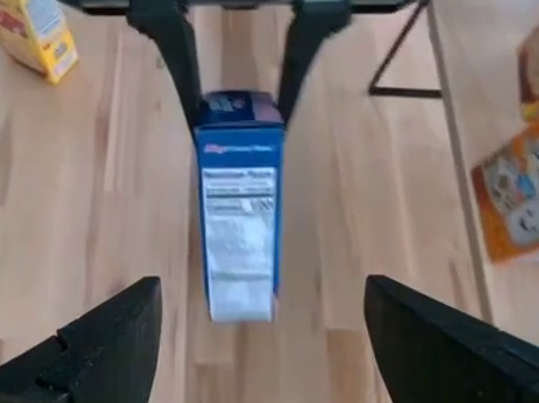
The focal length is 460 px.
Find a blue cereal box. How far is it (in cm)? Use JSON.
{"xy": [240, 129], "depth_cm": 22.2}
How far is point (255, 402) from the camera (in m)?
0.406
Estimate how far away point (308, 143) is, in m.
0.500
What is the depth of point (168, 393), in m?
0.403
